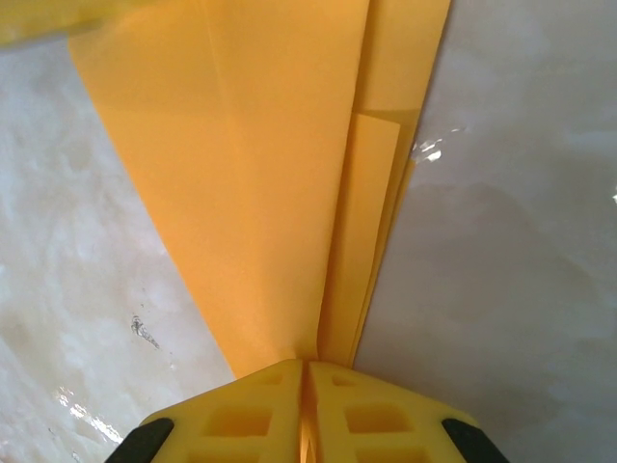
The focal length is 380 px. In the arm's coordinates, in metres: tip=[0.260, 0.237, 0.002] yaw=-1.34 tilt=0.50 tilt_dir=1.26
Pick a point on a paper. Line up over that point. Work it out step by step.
Paper: pixel (261, 164)
Spot straight below the gripper: (311, 378)
Error right in the picture ≈ -0.008 m
Error up in the picture ≈ 0.052 m
Picture right, in the arm's axes = (cos(yaw), sin(yaw)) = (cos(-1.34), sin(-1.34)) = (0.229, -0.973)
Picture up, in the arm's axes = (-sin(yaw), cos(yaw)) = (0.973, 0.229)
Move = error right × picture right + error up × picture up = -0.008 × (0.229, -0.973) + 0.052 × (0.973, 0.229) = (0.049, 0.020) m
Target = tip + move = (0.260, 0.237) + (0.049, 0.020) = (0.309, 0.257) m
Length of the move = √(0.049² + 0.020²) = 0.053 m
Lined up before the move (within 0.02 m)? 0.053 ≥ 0.02, so no
